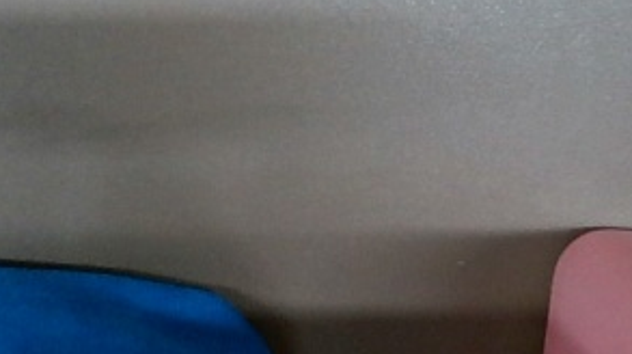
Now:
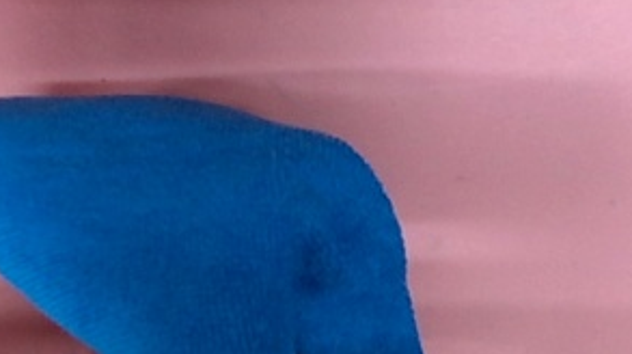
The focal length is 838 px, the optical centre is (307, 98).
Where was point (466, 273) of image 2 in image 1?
out of view
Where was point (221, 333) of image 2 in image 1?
moved
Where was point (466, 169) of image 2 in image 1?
out of view
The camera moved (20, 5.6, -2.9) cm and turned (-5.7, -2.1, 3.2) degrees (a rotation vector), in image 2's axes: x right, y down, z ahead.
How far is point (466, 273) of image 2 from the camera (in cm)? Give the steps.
In image 1: out of view, so can't triangulate
Depth by eye ≈ 24.9 cm
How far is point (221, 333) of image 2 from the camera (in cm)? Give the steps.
In image 1: it moved, so can't triangulate
Depth by eye ≈ 13.7 cm
